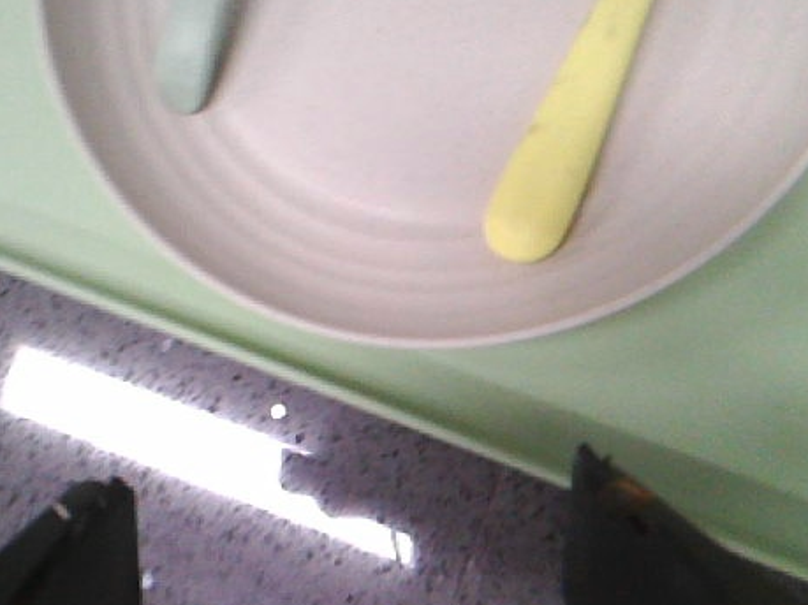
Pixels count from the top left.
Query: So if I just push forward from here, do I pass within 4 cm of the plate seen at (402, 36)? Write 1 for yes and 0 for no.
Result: 0
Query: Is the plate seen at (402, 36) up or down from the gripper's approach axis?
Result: up
